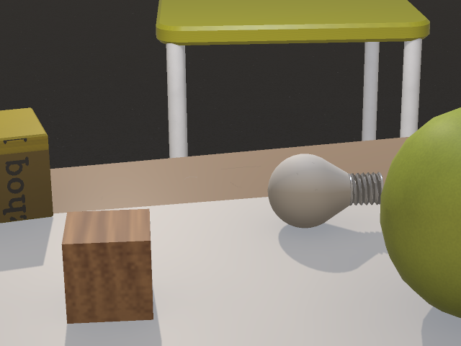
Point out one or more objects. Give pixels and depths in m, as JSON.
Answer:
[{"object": "bulb", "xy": [318, 190], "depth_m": 0.433}]

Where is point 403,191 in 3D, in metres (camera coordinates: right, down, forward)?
(0.056, 0.006, 0.349)

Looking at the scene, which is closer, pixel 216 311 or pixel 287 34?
pixel 216 311

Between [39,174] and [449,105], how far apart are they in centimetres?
255.1

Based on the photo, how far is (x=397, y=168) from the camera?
0.358 meters

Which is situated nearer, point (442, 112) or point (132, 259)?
point (132, 259)

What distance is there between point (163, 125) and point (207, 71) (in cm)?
57.8

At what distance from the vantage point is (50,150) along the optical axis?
2577mm

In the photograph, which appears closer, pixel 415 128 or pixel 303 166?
pixel 303 166

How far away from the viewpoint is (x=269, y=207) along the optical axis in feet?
1.553

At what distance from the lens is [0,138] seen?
44.7 cm

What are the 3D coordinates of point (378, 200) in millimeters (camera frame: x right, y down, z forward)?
(62, 11, 446)

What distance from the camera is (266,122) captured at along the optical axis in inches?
109.45

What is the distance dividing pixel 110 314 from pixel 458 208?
124 mm

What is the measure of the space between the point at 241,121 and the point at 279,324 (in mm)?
2427

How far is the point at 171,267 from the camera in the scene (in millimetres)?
414

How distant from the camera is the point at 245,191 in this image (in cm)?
49.4

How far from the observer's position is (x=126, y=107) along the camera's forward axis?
2921mm
